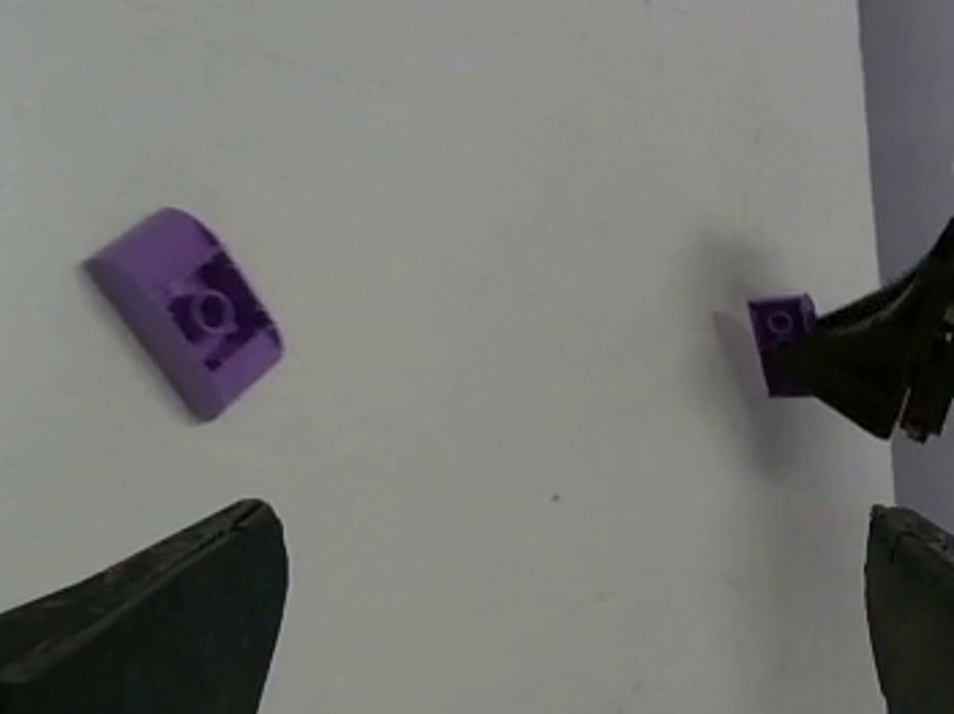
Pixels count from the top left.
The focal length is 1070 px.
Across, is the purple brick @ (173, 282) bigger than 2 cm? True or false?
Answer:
true
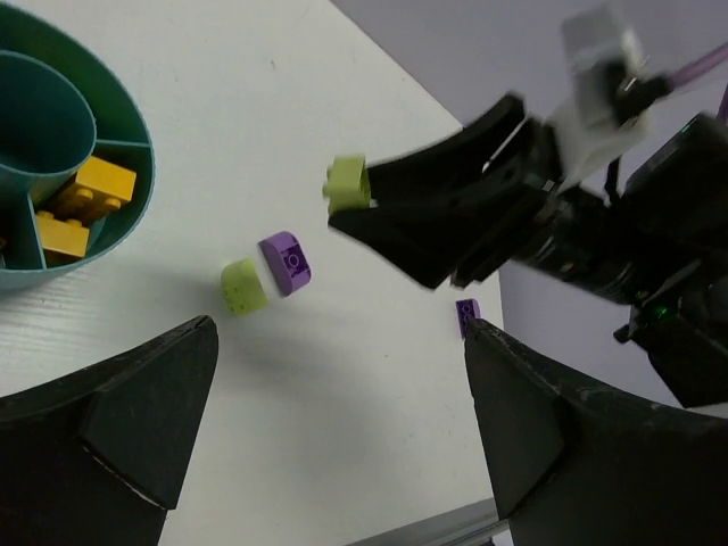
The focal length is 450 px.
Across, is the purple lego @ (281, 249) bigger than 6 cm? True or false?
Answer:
false
